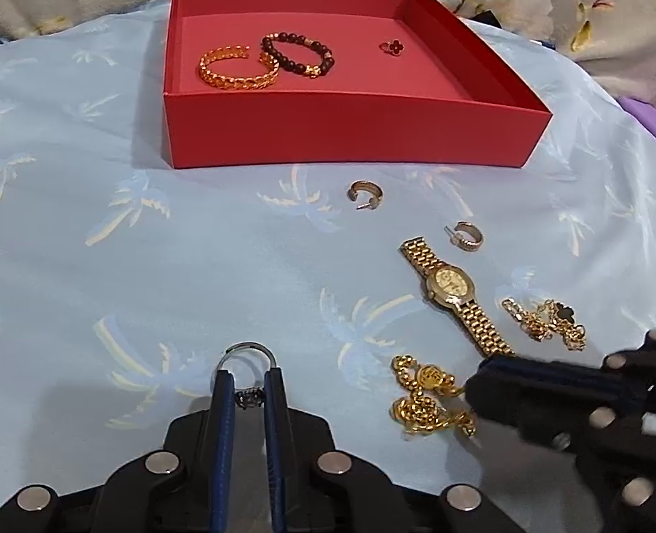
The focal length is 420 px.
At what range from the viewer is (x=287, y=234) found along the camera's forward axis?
0.19 meters

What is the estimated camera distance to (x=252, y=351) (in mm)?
146

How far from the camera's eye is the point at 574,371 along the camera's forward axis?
4.45 inches

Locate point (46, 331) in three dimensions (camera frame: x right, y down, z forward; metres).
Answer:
(-0.105, 0.025, 0.132)

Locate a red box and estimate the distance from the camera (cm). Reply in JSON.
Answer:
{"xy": [350, 130], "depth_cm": 22.0}

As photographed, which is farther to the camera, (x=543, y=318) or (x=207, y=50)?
(x=207, y=50)

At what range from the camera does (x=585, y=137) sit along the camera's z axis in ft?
1.18

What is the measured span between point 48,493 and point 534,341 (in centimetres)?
18.7

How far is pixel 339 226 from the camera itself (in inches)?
7.91

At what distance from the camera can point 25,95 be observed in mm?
243

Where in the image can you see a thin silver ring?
(248, 357)

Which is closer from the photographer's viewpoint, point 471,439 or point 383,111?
point 471,439

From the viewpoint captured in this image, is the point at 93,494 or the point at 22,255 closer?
the point at 93,494

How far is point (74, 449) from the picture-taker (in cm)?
10.6

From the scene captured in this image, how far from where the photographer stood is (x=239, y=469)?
0.12 meters

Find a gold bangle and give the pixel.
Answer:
(239,66)

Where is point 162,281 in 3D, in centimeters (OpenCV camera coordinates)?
(-6.6, 0.6, 16.0)

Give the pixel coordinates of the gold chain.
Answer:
[426,396]

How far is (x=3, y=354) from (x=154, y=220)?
0.305 feet

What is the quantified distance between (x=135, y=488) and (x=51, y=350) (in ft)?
0.30

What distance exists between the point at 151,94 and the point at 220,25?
126 mm

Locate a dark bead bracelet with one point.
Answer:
(297,55)
